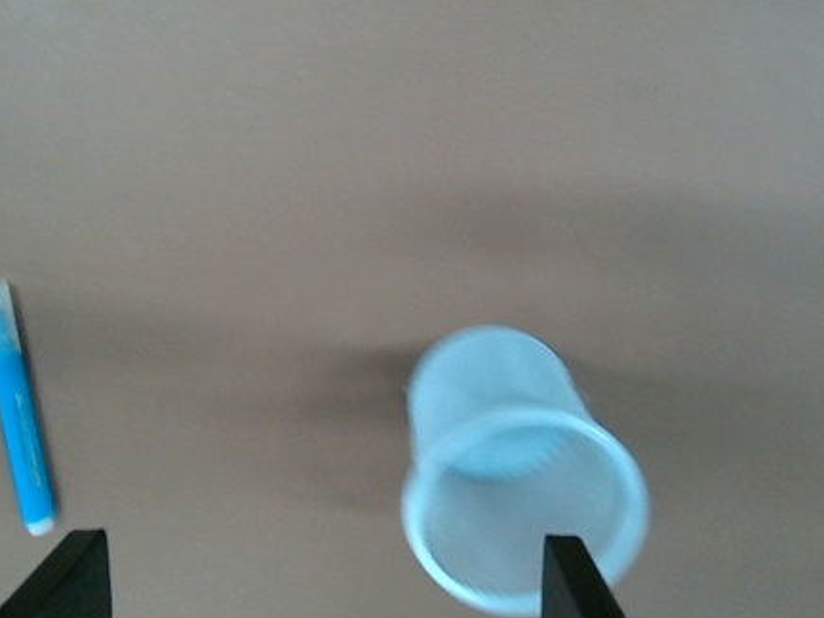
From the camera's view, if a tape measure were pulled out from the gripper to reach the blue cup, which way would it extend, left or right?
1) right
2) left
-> 1)
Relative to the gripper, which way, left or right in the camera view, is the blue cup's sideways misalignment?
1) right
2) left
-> 1)
